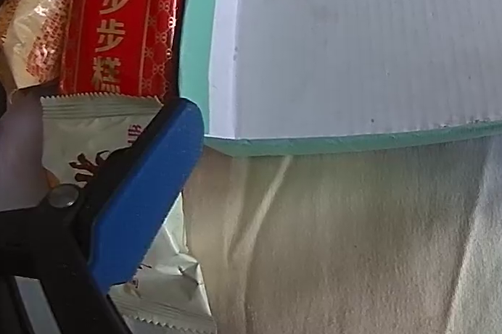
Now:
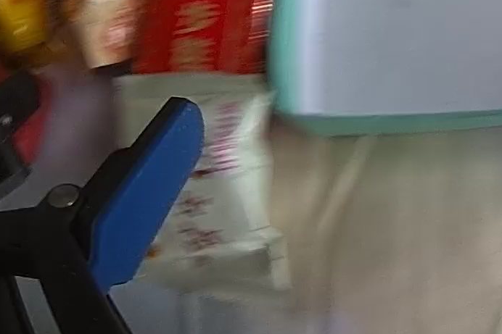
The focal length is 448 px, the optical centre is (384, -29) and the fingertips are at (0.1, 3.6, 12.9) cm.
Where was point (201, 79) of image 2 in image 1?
[113, 100]
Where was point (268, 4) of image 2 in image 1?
[176, 20]
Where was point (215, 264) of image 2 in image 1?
[141, 288]
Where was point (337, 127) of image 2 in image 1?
[253, 149]
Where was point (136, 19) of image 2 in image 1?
[55, 39]
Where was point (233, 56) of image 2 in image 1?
[149, 74]
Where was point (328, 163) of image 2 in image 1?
[248, 185]
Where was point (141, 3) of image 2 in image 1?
[59, 23]
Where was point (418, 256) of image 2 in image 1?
[344, 284]
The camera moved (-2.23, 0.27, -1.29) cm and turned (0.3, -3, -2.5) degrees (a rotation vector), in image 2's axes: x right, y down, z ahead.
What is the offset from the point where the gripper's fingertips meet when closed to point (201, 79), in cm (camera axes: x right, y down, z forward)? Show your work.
In image 1: (113, 100)
Lens distortion: too large to triangulate
Depth by eye ≈ 13.9 cm
Right of the camera ≈ -6.2 cm
Down from the camera ≈ 3.6 cm
Offset = (right, down, depth) - fingertips = (-6.2, 3.6, 13.9) - (0.1, 3.6, 12.9) = (-6.3, 0.0, 1.0) cm
Between the fingers? no
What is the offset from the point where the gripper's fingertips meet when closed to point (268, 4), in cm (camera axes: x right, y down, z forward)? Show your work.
In image 1: (176, 20)
Lens distortion: too large to triangulate
Depth by eye ≈ 16.0 cm
Right of the camera ≈ -4.3 cm
Down from the camera ≈ 1.2 cm
Offset = (right, down, depth) - fingertips = (-4.3, 1.2, 16.0) - (0.1, 3.6, 12.9) = (-4.4, -2.4, 3.1) cm
Between the fingers? no
